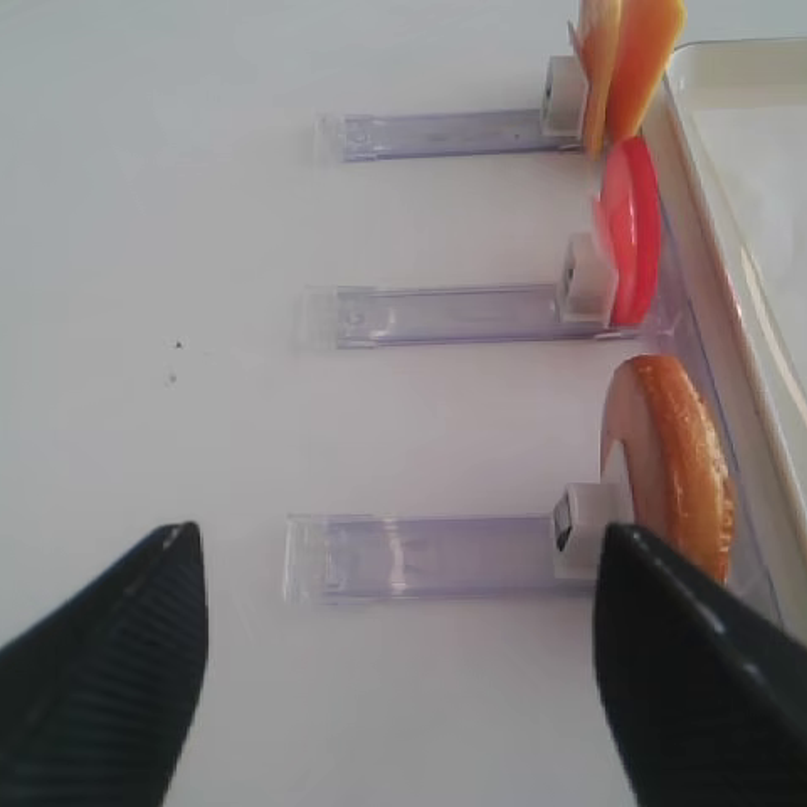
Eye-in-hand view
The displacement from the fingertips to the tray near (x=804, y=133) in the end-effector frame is twenty-four centimetres to the right, two centimetres up and thirty-eight centimetres forward.
